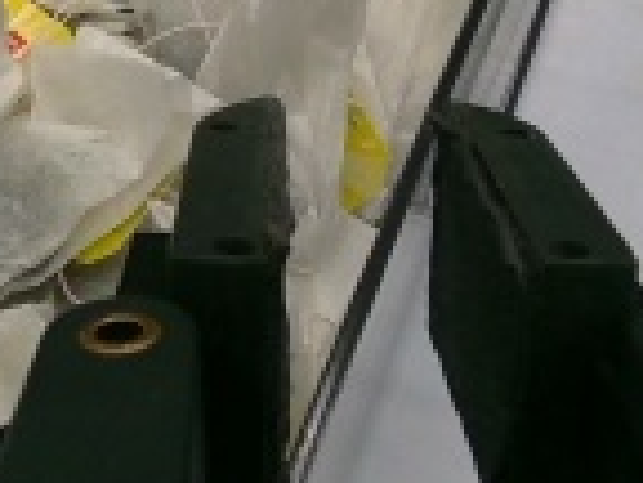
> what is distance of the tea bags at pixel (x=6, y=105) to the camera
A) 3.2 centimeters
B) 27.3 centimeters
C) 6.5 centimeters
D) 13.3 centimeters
D)
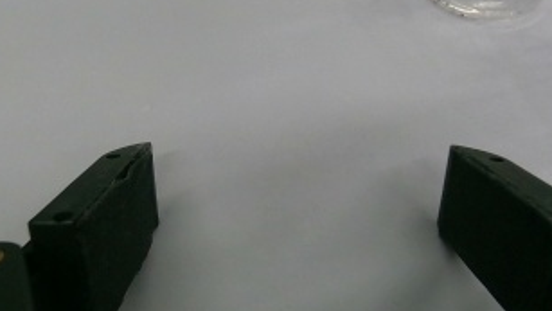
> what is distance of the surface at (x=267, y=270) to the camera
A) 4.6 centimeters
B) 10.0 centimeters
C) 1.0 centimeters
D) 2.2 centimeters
B)
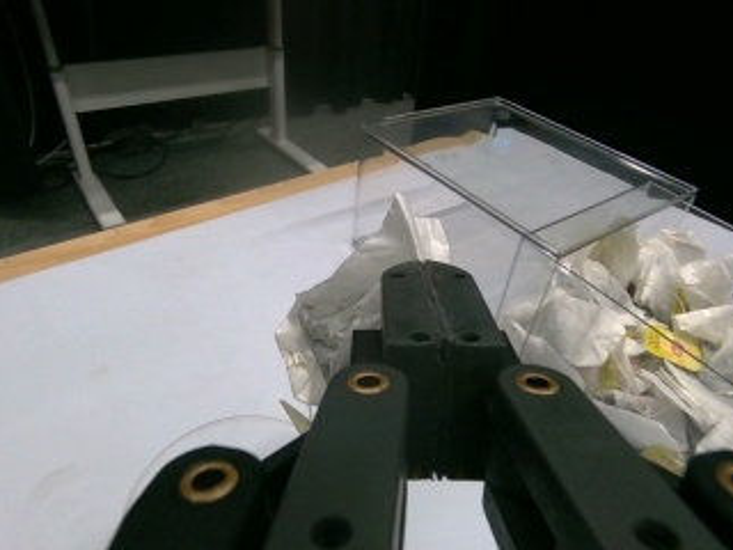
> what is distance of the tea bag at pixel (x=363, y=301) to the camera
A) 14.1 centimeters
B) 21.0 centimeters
A)
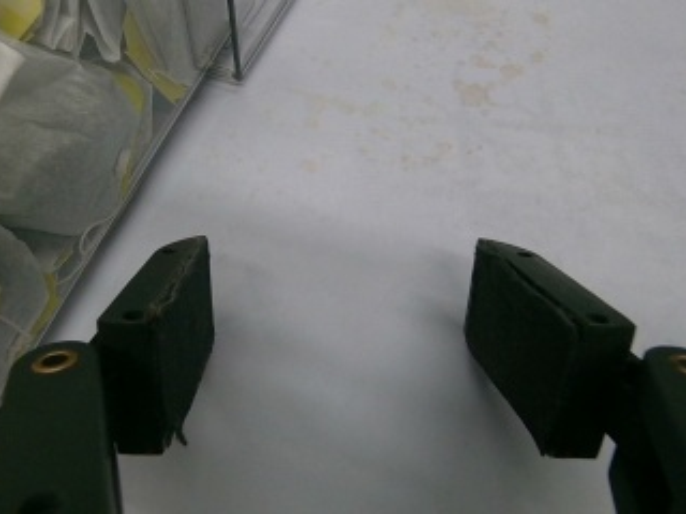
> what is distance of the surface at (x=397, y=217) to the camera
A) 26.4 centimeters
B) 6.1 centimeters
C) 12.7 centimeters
C)
